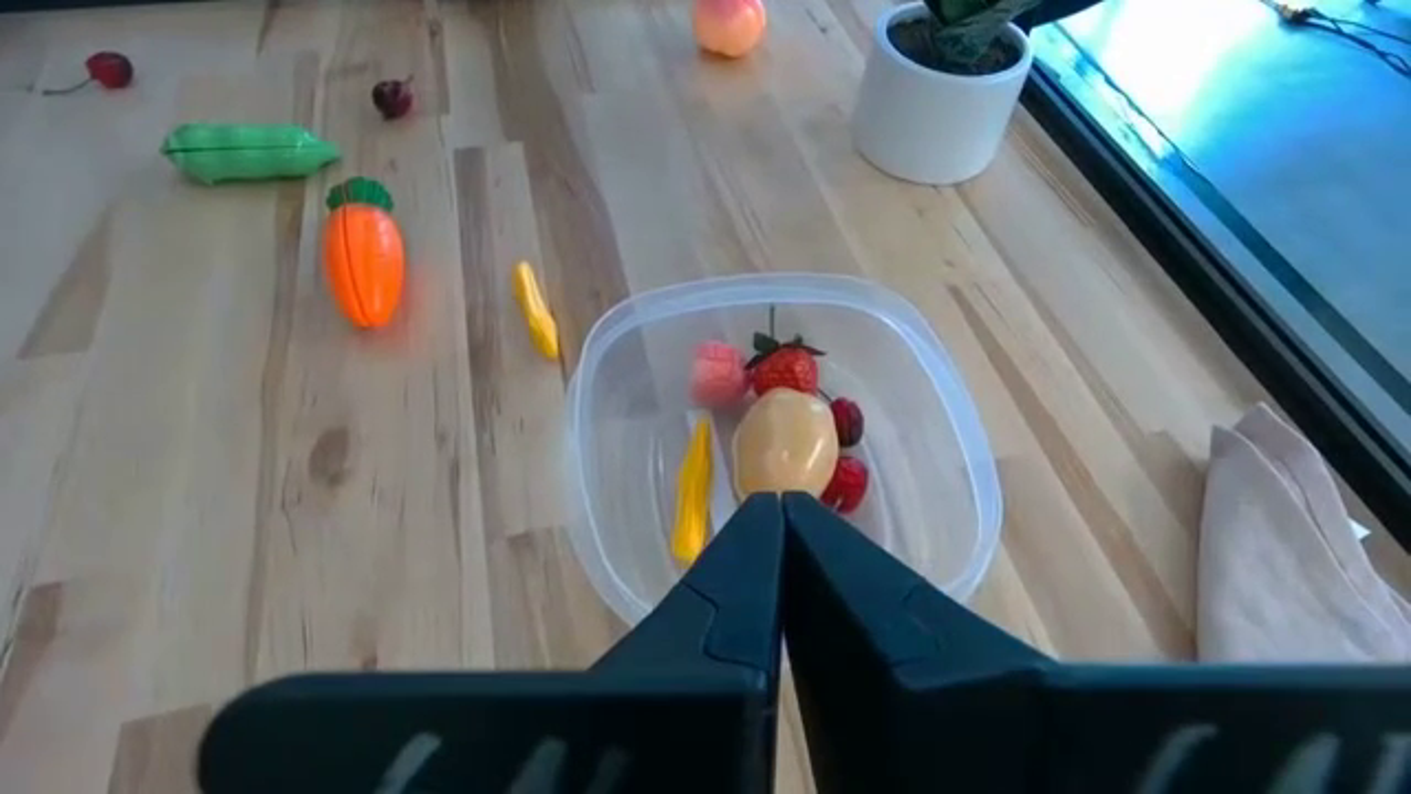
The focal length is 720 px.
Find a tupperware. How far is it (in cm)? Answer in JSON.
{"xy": [929, 514], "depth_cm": 33.7}
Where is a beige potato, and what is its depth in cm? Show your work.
Pixel: (785, 437)
Endpoints: (733, 444), (836, 444)
Size in pixels = 836 - 733 = 103 px
Actual size ≈ 4.5 cm
Depth = focal length × actual size / size in pixels = 720 × 4.5 / 103 = 31.5 cm
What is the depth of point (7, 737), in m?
0.26
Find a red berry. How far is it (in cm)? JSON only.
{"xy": [845, 409], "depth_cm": 33.6}
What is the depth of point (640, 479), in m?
0.33
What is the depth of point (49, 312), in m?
0.37
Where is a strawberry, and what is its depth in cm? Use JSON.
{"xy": [845, 492], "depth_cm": 31.8}
